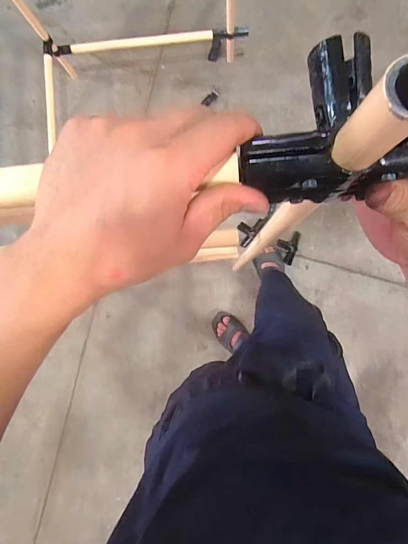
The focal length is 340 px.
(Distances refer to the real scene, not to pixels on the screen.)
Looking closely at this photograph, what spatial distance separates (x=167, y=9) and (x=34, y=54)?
65.2cm

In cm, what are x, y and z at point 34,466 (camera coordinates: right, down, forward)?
(-71.1, 81.4, 143.9)

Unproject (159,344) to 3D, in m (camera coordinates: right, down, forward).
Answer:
(-0.177, 0.293, 1.380)

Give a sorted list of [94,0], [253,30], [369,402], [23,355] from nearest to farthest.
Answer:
1. [23,355]
2. [369,402]
3. [253,30]
4. [94,0]

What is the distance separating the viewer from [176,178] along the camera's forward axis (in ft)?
0.56

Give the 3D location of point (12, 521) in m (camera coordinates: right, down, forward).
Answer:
(-0.804, 1.051, 1.446)

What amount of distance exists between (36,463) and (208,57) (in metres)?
1.87

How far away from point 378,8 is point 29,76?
156.1cm

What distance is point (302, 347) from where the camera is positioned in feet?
1.89

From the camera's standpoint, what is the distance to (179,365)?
1364 millimetres

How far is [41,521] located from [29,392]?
1.741ft

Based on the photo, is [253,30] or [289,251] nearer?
[289,251]

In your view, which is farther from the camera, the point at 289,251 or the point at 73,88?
the point at 73,88

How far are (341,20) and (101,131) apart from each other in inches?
68.80

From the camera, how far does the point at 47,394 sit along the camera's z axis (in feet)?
4.64

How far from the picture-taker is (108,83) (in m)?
1.56

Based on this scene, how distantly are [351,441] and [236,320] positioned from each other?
91.0cm

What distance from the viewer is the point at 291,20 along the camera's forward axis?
1.49 m

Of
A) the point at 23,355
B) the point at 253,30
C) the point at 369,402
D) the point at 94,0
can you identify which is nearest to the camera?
the point at 23,355

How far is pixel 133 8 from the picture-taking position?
1.61 m

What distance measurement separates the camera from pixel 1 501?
1456 millimetres

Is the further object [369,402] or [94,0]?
[94,0]

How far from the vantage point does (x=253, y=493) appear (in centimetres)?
28.1
